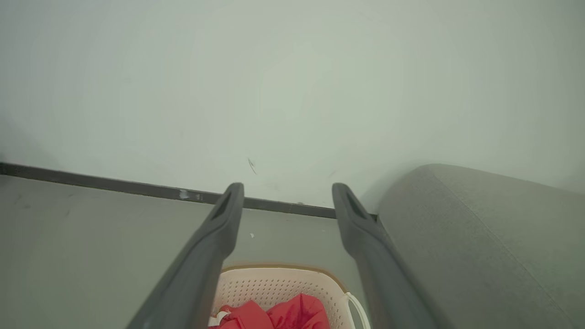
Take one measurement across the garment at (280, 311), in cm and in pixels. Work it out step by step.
Real span ≈ 19.6 cm
Edges: (225, 311), (325, 311)
Span in pixels = 325 - 225 = 100 px
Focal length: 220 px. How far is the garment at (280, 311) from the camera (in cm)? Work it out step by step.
Distance from the camera = focal length × real span / span in pixels = 220 × 19.6 / 100 = 43.1 cm
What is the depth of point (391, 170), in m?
0.74
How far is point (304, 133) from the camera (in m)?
0.64
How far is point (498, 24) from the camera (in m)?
0.50
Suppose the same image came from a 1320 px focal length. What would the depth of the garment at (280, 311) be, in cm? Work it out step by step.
Distance from the camera = focal length × real span / span in pixels = 1320 × 19.6 / 100 = 258.7 cm
